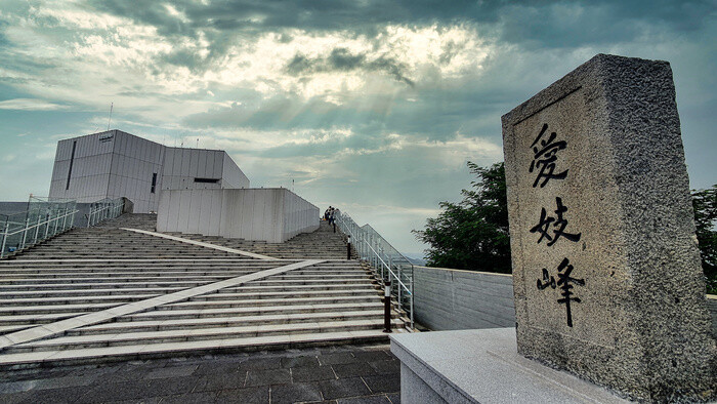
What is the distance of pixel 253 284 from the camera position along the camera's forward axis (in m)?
9.18

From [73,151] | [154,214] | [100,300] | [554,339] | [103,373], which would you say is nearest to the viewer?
[554,339]

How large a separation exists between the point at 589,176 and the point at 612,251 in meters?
0.62

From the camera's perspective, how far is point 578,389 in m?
2.27

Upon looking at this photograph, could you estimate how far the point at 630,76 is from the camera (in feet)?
7.89

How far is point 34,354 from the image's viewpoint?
524 centimetres

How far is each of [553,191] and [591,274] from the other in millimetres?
802

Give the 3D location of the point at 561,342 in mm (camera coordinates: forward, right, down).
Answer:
(2664, 1808, 1253)

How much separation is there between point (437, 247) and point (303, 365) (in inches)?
573

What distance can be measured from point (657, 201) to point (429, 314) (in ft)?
25.2

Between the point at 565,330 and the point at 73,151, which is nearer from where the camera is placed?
the point at 565,330

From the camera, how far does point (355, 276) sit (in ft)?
34.5

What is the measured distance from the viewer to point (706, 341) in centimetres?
213

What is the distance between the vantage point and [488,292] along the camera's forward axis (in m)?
6.73

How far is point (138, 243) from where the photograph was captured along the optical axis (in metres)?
14.1

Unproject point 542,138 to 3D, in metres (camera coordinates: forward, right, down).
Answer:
(3.03, 1.86, -0.64)

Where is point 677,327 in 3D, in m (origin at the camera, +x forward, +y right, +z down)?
(2.11, 2.25, 0.88)

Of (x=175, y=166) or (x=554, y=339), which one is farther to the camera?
(x=175, y=166)

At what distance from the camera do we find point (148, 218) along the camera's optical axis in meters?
22.8

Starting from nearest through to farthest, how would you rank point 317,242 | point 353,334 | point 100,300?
point 353,334
point 100,300
point 317,242

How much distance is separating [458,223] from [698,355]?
15.2 meters

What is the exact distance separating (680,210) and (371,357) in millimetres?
4776

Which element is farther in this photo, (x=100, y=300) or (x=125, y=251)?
(x=125, y=251)
